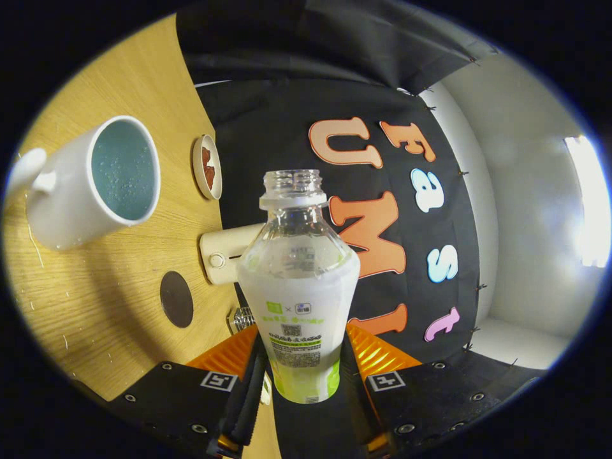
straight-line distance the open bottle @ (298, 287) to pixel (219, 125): 89.0cm
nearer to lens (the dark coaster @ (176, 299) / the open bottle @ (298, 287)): The open bottle
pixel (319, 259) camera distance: 8.3cm
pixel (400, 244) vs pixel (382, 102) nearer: Pixel (400, 244)
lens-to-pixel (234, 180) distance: 68.7cm
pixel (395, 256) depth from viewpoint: 76.0cm
